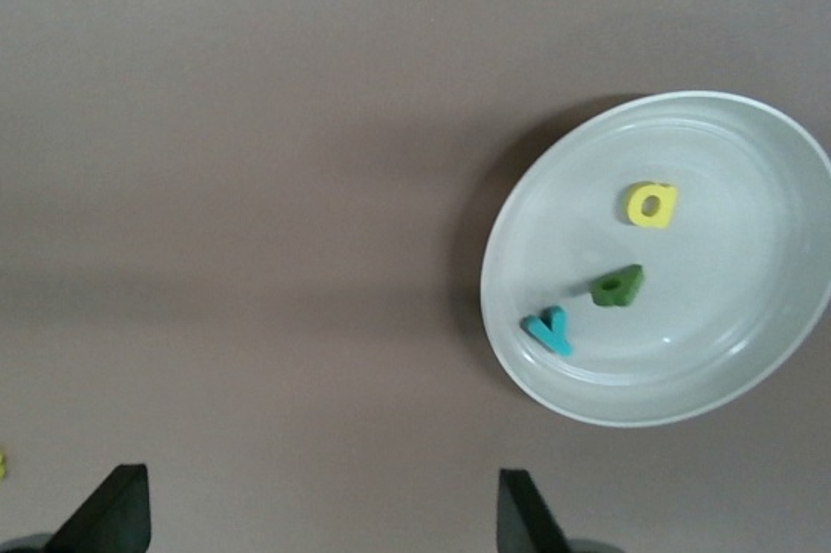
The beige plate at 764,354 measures 19.6 cm across.
